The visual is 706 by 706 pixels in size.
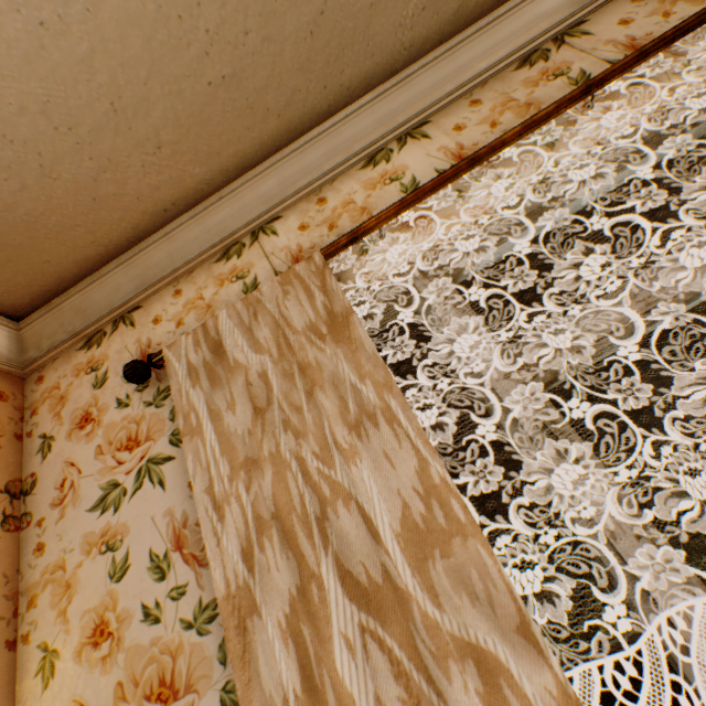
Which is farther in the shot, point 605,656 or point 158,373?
point 605,656

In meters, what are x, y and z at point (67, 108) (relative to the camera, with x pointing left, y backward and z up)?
(1.02, -1.26, 0.87)

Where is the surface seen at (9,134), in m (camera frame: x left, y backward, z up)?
(1.21, -1.24, 0.77)

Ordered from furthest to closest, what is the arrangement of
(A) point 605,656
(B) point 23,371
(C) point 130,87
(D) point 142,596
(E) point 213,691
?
(A) point 605,656 → (B) point 23,371 → (C) point 130,87 → (D) point 142,596 → (E) point 213,691

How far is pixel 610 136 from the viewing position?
1311mm

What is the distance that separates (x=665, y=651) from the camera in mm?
841

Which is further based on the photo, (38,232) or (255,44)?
(38,232)

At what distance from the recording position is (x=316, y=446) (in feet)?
3.51

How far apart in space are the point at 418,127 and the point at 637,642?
15.6 meters

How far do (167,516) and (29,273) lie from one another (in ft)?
4.33

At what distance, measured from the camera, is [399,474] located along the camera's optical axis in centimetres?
96

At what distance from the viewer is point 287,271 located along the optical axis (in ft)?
4.48

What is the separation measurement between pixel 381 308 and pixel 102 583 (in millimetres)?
1393

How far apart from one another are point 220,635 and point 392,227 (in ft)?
4.95

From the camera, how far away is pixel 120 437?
4.74 ft

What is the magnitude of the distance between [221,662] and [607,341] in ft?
4.93

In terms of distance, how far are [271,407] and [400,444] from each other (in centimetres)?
45

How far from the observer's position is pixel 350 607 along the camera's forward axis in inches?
34.5

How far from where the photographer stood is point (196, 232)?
67.3 inches

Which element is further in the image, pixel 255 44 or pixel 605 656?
pixel 605 656

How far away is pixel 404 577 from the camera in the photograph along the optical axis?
2.80 ft

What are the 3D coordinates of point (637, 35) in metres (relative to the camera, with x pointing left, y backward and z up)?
(-1.17, -1.46, 1.31)

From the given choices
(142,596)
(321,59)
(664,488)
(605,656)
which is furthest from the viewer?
(664,488)
